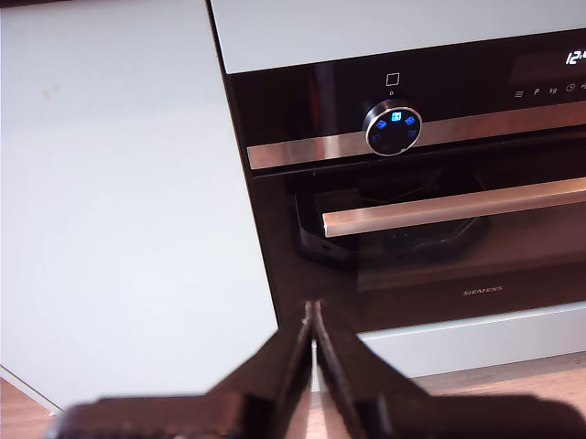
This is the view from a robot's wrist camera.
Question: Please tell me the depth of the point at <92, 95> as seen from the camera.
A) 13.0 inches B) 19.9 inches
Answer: A)

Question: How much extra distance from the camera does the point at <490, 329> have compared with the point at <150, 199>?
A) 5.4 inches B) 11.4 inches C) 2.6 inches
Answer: B)

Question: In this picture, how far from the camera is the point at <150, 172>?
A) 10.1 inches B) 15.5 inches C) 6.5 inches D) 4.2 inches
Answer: B)

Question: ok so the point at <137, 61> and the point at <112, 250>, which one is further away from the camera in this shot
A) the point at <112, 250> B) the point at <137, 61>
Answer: A)

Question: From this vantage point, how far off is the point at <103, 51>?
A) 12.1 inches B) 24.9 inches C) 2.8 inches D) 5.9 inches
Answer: A)

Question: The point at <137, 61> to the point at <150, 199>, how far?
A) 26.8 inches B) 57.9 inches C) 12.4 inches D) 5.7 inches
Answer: D)

